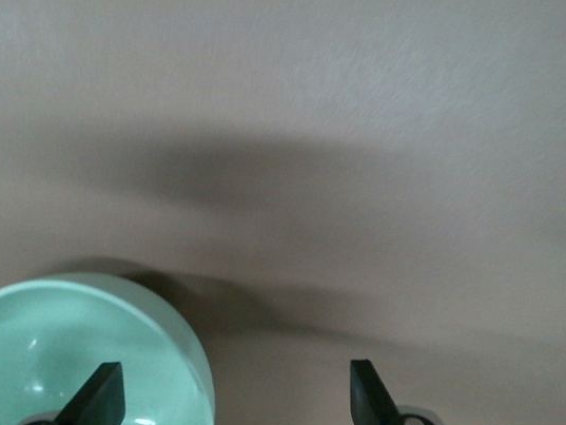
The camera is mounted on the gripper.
Need depth of the spot at pixel <202, 235> from the camera. In cm, please. Digits only. Answer: 21.6
The spot at pixel <202, 235> is how far from the spot at pixel <6, 56>? In cm, please. Digits only. Answer: 13.7
Quick check: how far is the spot at pixel <467, 378> from the spot at pixel <399, 366>? In cm, please. Digits only. Answer: 3.6
If you stretched a string from the spot at pixel <75, 93> straight to the spot at pixel <105, 265>, how long would it be? In cm, please. Digits only. Answer: 9.3
Give me the range from the camera to the spot at pixel <75, 93>. In cm, please. Digits only. Answer: 20.5
